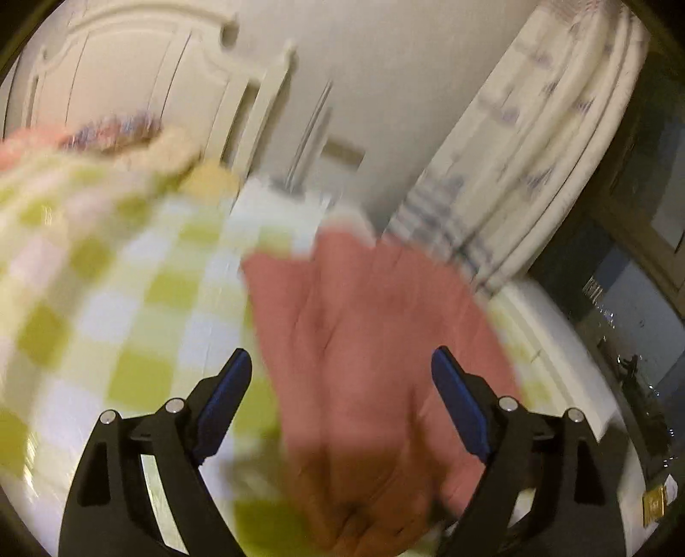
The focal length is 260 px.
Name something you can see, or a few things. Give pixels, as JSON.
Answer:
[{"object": "jacket", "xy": [368, 343]}]

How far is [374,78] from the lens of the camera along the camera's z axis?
31.47 inches

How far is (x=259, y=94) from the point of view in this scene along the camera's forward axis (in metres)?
0.738

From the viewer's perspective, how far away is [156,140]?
0.618 m

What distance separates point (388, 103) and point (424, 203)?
1.499ft

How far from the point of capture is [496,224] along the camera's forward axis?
2.200ft

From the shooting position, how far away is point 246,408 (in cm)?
18.9

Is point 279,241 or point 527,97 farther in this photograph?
point 527,97

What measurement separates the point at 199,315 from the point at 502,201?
0.807 m

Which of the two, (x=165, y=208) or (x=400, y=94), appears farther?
(x=400, y=94)

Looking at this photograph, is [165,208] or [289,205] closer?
[165,208]

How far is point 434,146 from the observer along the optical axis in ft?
3.343

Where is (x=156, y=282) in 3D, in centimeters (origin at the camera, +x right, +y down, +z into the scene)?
(-19.5, -0.2, 23.2)

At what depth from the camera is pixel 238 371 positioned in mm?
95

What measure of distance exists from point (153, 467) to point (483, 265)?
76.2 centimetres

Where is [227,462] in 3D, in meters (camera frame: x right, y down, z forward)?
(-0.082, 0.129, 0.147)

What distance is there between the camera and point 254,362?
0.226 meters

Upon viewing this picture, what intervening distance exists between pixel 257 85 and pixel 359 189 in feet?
2.047
